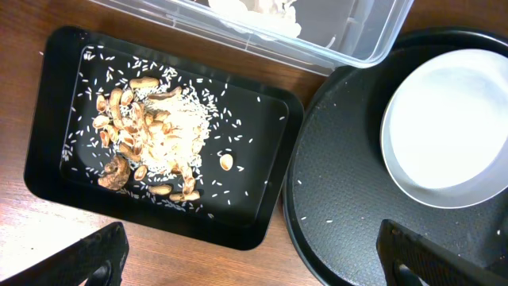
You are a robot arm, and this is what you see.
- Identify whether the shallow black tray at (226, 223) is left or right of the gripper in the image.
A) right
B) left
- B
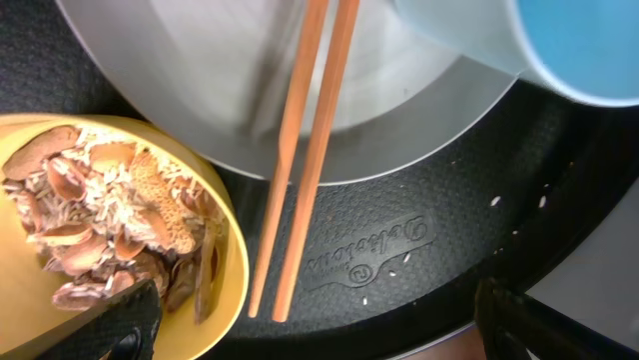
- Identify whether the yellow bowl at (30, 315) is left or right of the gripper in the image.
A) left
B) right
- A
